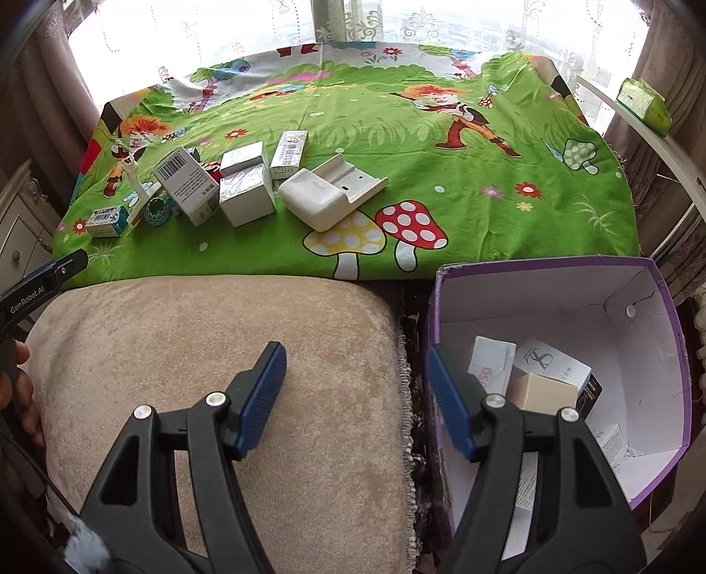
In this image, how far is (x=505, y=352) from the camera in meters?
0.17

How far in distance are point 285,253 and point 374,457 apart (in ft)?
0.53

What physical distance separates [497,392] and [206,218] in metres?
0.29

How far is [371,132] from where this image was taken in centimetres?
30.7

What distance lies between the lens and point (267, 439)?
0.305 ft

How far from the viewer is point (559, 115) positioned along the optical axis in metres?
0.26

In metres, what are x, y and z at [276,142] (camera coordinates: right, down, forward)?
(-0.104, -0.169, 0.310)

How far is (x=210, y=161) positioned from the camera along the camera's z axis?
0.995 ft

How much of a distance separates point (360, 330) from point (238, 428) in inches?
4.04

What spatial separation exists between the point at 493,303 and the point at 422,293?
7.8 cm

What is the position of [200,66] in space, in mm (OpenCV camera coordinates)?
(-425, -566, 480)

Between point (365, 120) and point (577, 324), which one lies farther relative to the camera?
point (365, 120)

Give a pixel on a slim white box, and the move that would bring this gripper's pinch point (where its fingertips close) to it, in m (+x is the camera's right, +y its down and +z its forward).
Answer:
(288,154), offset (-0.073, -0.163, 0.132)

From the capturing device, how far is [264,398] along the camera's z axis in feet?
0.28

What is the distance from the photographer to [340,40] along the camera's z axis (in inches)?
19.15

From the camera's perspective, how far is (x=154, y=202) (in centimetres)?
23.2

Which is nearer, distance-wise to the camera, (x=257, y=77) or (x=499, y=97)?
(x=499, y=97)

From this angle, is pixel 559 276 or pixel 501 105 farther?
pixel 501 105

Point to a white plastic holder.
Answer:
(328, 198)

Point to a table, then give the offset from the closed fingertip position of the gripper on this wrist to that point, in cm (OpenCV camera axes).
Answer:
[484,229], offset (10.7, -7.4, 8.2)
